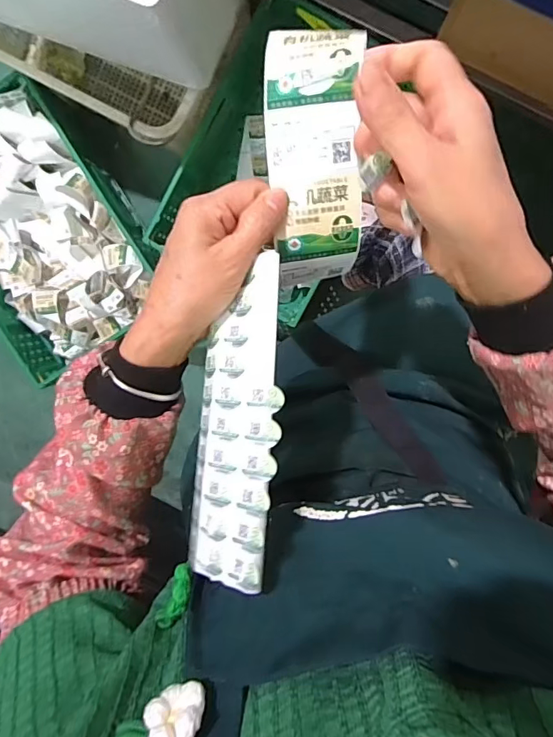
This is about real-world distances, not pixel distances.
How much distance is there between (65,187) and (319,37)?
93.2 cm

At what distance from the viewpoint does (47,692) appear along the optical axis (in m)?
0.26

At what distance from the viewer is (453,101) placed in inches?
9.26

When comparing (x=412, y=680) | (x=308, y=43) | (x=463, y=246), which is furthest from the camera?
(x=308, y=43)

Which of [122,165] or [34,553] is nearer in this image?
[34,553]

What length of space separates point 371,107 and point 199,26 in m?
0.69

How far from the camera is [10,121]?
1021mm

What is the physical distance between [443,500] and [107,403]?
0.25m

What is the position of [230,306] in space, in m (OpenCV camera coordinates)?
(-0.030, -0.041, 0.305)

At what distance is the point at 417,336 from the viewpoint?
51.9cm

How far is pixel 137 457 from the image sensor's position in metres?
0.33

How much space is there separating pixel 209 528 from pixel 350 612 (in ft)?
0.31

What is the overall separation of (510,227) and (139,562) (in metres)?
0.34

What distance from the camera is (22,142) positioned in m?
1.03

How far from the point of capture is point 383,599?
10.45 inches

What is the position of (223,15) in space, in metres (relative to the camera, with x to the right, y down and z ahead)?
(-0.097, -0.640, 0.840)

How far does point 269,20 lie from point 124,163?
1.638ft

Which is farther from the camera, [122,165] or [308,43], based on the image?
[122,165]

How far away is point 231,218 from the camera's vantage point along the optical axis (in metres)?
0.29

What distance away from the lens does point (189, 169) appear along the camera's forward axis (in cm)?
102.9

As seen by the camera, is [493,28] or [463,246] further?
[493,28]

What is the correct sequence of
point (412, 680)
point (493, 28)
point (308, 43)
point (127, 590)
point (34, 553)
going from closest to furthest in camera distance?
point (412, 680)
point (308, 43)
point (34, 553)
point (127, 590)
point (493, 28)

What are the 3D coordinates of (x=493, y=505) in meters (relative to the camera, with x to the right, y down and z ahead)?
(0.216, 0.137, 0.461)
